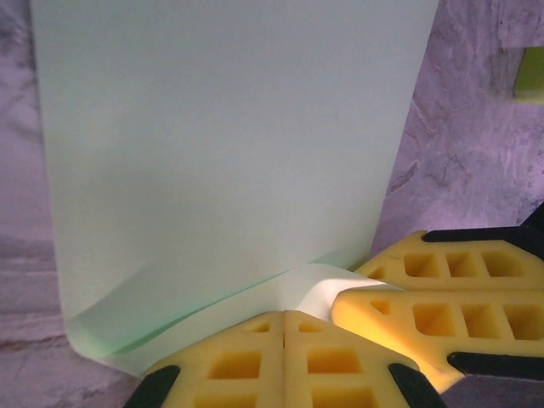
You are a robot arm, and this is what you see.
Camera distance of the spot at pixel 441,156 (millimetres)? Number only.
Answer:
165
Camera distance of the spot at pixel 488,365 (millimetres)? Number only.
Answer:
81
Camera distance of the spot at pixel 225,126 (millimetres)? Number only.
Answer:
65
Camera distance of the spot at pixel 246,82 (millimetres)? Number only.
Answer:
66
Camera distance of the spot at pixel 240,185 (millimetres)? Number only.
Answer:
72
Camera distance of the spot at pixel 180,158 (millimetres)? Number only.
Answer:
60
